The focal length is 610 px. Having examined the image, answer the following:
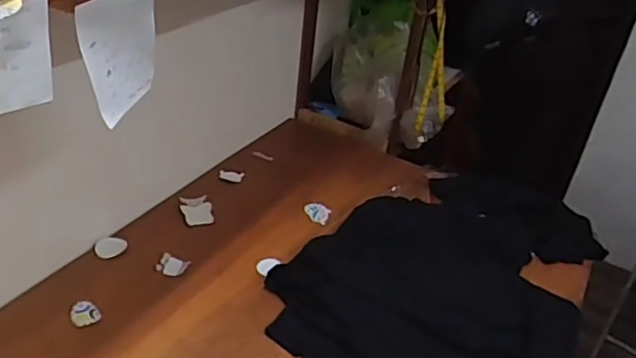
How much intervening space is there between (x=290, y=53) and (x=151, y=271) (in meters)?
0.799

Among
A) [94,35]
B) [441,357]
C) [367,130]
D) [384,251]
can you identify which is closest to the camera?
[94,35]

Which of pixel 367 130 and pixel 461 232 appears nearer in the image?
pixel 461 232

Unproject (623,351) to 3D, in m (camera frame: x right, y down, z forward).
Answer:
(1.083, 0.611, 2.197)

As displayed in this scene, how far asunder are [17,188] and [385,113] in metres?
0.973

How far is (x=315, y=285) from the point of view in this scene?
1193 millimetres

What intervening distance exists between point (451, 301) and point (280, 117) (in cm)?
80.4

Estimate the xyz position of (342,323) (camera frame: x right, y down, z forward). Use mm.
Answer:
(46, 271, 1152)

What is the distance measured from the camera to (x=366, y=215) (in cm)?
136.1

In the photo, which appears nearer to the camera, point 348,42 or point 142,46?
point 142,46

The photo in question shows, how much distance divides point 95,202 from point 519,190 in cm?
98.7

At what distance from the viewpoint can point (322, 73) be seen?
1.846 meters

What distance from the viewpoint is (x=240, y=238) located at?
4.375ft

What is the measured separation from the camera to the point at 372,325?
3.905 feet

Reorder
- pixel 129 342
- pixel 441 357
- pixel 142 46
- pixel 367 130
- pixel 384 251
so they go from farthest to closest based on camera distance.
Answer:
pixel 367 130
pixel 384 251
pixel 441 357
pixel 129 342
pixel 142 46

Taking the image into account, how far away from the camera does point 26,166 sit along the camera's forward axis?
1.047 meters

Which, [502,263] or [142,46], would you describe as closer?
[142,46]

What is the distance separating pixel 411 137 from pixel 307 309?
720 millimetres

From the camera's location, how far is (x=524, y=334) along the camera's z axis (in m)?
1.150

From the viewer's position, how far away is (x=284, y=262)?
1253 millimetres

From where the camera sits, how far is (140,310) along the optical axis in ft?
3.646

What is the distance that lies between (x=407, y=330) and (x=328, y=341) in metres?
0.173

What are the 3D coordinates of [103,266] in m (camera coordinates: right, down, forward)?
(-0.425, 0.173, 1.199)
